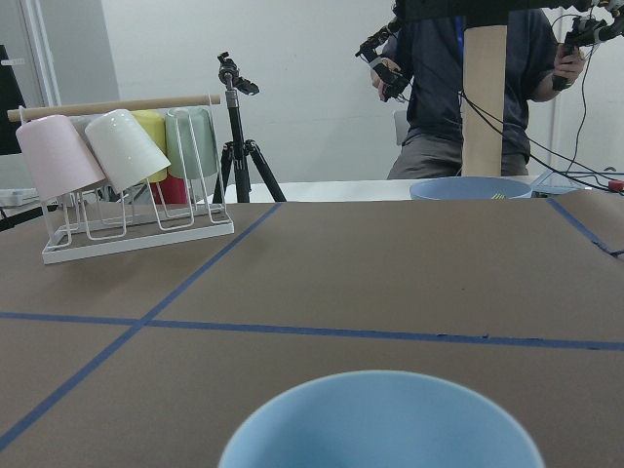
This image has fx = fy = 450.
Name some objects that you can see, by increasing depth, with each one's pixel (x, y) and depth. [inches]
pink cup: [58, 161]; 19.9 in
white cup: [127, 154]; 20.7 in
yellow cup: [151, 121]; 22.4 in
white cup rack: [84, 226]; 24.5 in
black tripod: [236, 151]; 34.4 in

